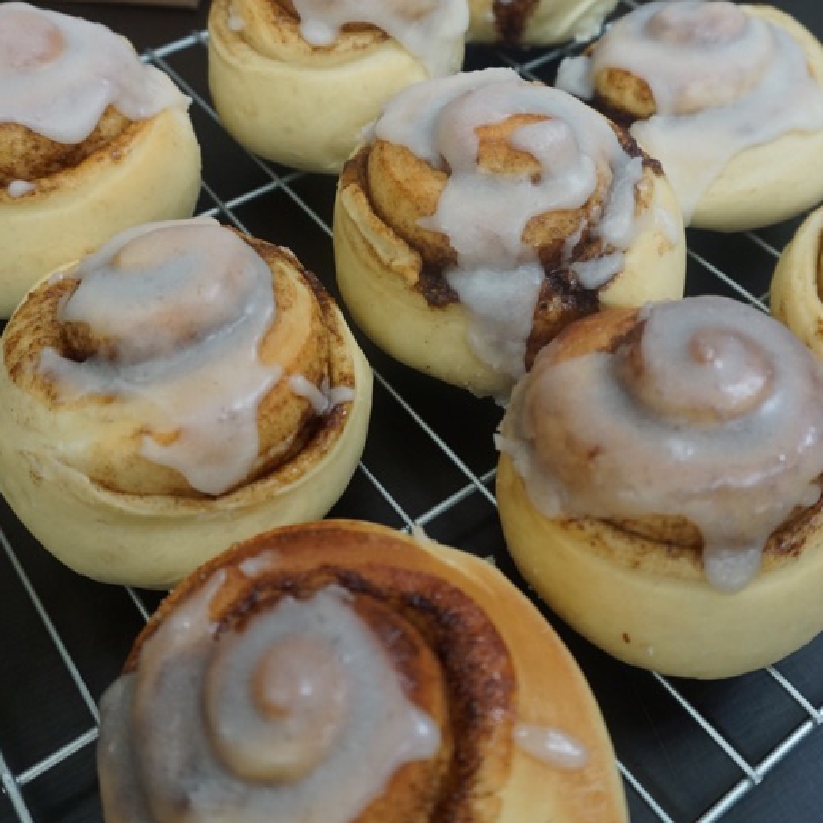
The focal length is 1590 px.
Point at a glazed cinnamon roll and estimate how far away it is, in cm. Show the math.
Location: (354, 715)
Edges: (107, 696), (606, 734)
Size in pixels = sqrt((606 - 107)**2 + (734 - 696)**2) = 500 px
Physical size ~ 8.5 cm
Depth = focal length * physical size / size in pixels = 1590 * 8.5 / 500 = 27.0 cm
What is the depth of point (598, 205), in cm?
35.8
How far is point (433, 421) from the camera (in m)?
0.391
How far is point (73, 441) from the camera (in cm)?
31.9
